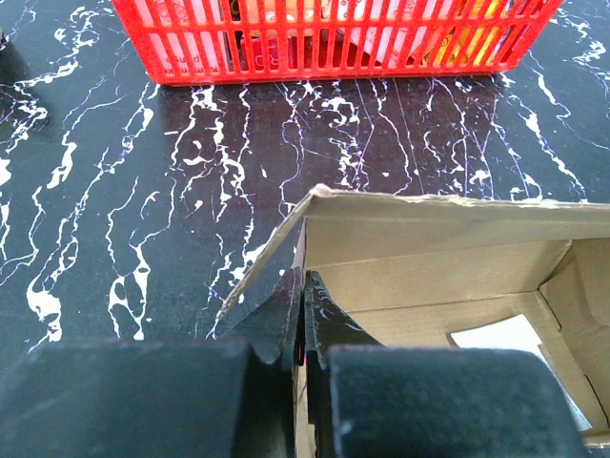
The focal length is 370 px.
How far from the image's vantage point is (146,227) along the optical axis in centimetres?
27.6

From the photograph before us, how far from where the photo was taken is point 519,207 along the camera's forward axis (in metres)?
0.150

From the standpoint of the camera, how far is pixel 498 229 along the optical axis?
17.1 cm

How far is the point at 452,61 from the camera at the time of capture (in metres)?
0.380

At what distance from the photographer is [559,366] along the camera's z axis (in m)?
0.229

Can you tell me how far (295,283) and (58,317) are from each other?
19.3 cm

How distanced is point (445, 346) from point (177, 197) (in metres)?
0.224

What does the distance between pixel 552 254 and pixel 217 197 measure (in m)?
0.233

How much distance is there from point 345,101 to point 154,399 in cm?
36.9

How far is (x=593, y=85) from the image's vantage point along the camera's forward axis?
1.305 feet

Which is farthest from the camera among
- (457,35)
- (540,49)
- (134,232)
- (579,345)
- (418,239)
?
(540,49)

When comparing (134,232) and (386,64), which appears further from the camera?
(386,64)

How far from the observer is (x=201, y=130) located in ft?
1.107

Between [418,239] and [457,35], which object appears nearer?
[418,239]

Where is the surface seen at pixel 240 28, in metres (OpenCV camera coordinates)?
(-0.056, -0.175, 0.317)

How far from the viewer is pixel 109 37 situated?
0.422 meters

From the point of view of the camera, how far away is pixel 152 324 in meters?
0.234

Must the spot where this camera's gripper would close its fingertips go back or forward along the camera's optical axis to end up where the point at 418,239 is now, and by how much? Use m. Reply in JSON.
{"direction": "forward", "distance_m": 0.024}

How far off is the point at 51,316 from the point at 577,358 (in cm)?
33.3

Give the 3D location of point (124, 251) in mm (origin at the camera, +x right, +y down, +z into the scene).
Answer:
(-130, 13, 264)

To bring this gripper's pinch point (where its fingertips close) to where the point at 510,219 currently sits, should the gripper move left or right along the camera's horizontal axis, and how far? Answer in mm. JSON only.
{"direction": "right", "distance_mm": 91}

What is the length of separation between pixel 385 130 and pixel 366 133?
1.9 cm

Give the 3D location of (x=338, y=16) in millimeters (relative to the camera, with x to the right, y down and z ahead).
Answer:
(28, -188, 321)

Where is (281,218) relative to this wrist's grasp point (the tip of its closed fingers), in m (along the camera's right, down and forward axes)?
(-0.017, -0.030, 0.135)

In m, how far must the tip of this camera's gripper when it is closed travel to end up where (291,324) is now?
0.058

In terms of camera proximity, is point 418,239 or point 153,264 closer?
point 418,239

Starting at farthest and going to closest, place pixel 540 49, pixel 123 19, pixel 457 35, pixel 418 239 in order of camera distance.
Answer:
pixel 540 49
pixel 457 35
pixel 123 19
pixel 418 239
